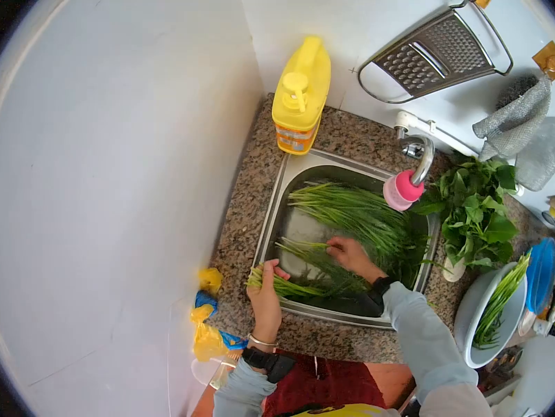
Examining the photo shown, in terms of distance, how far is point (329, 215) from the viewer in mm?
563

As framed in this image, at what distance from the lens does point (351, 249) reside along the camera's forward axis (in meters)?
0.453

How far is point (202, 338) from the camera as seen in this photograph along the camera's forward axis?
436 millimetres

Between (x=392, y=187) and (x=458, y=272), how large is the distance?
1.255ft

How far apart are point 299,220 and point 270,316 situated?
0.294m

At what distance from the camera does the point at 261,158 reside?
0.447 meters

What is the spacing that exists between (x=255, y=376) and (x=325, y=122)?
53.0cm

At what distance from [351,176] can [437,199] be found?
239 mm

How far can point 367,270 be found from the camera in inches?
15.88

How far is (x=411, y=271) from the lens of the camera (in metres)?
0.456

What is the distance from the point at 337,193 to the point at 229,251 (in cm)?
31.3

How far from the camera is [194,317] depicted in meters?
0.392

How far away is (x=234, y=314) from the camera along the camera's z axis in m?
0.427

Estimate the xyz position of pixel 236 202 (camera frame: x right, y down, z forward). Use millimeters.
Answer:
(-85, -13, 440)

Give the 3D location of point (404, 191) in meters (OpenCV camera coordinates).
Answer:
(0.159, -0.022, 0.234)

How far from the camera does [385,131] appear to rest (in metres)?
0.434

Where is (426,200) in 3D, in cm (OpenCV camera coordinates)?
(35.6, -2.1, 42.1)
